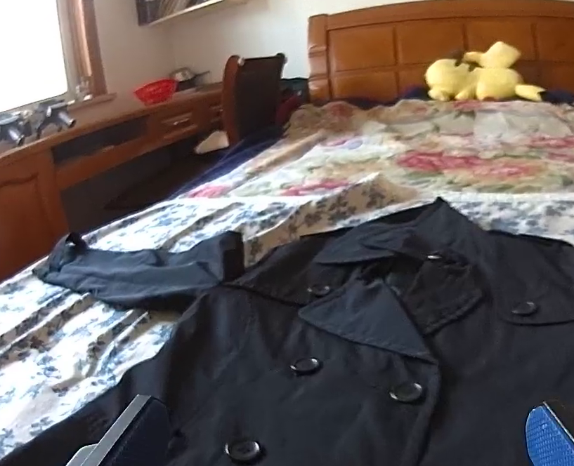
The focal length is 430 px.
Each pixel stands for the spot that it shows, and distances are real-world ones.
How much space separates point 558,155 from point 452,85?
72.6 centimetres

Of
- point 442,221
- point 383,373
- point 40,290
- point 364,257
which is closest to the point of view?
point 383,373

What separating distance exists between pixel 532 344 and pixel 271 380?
22.3 centimetres

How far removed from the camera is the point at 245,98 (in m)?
1.480

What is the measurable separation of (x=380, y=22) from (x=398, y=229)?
1586 millimetres

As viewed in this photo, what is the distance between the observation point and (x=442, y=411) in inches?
10.67

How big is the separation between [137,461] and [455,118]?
1540mm

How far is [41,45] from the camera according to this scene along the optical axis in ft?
5.451

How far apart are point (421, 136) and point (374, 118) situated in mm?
269

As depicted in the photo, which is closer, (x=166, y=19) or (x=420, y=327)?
(x=420, y=327)

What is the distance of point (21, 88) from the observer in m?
1.598

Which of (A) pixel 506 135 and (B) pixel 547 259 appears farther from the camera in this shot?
(A) pixel 506 135

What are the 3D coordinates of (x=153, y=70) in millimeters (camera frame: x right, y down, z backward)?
(-751, -898, -2195)

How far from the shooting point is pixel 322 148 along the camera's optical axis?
4.331ft

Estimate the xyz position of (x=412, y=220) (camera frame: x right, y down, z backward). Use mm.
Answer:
(182, -19, -612)

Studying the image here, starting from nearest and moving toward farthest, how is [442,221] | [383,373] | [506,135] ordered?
[383,373] → [442,221] → [506,135]

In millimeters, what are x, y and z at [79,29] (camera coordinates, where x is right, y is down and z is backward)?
(-1026, -992, -1752)

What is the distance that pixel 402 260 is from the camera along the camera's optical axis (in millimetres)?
486

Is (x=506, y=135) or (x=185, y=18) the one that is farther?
(x=185, y=18)

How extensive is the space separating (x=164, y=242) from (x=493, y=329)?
1.777 ft

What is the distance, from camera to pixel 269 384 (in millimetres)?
339

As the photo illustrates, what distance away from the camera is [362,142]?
132.8 centimetres

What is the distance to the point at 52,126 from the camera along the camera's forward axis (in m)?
1.395
